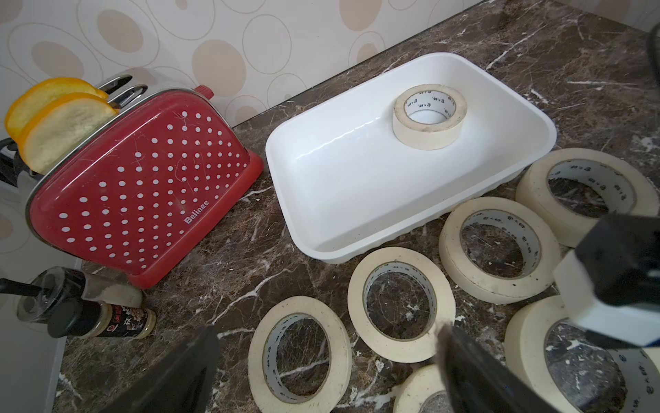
In gripper-forward terms, how far away is the white storage box seen at (338, 179) from the tips (centimeters)?
Answer:
31.2cm along the approach axis.
Figure out the distance from the fingertips to the red white-dotted toaster seen at (143, 193). Answer in centimeters.
Answer:
32.1cm away.
Which way should I jog the tool to line it up with the white storage box seen at (338, 179), left or right?
Answer:
The answer is right.
